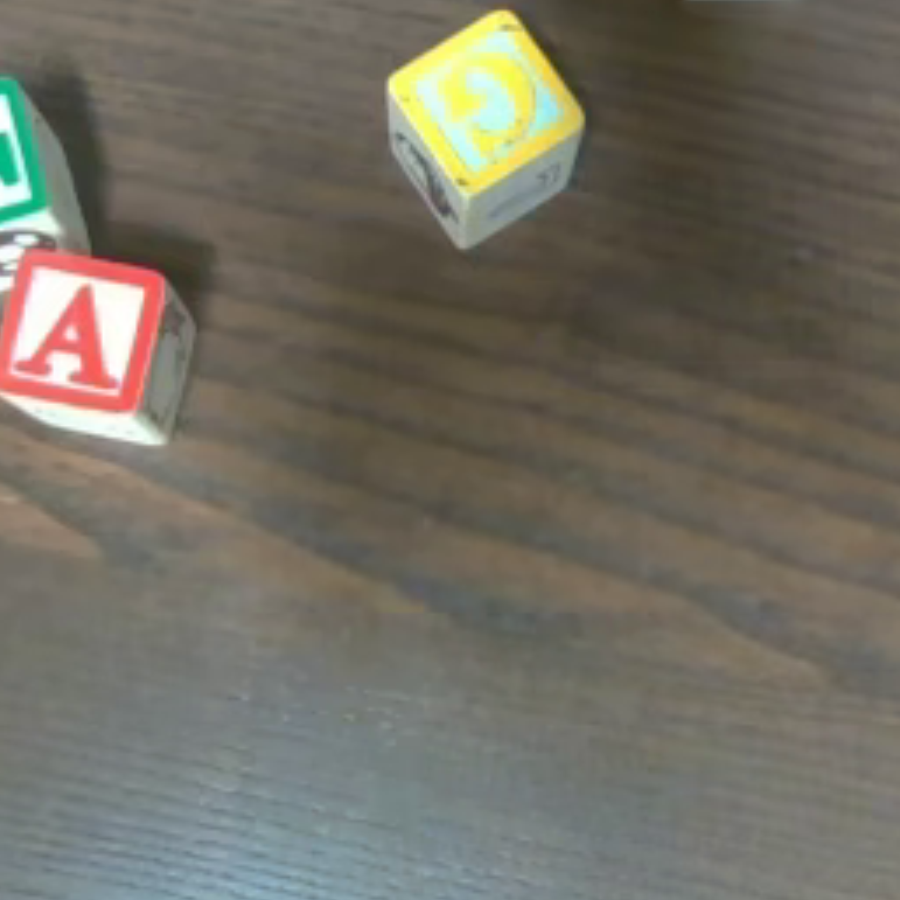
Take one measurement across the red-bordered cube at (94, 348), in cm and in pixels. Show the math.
True size ≈ 3.3 cm
Opposite edges: (77, 428), (114, 264)
Apparent size = √((114 − 77)² + (428 − 264)²) = 168 px
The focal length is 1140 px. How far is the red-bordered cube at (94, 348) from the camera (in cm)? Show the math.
Distance = focal length × true size / apparent size = 1140 × 3.3 / 168 = 22.4 cm
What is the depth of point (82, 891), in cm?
24.4
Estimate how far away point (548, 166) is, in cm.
23.6
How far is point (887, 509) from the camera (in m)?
0.25
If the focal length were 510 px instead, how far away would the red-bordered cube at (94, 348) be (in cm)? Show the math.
Distance = focal length × true size / apparent size = 510 × 3.3 / 168 = 10.0 cm
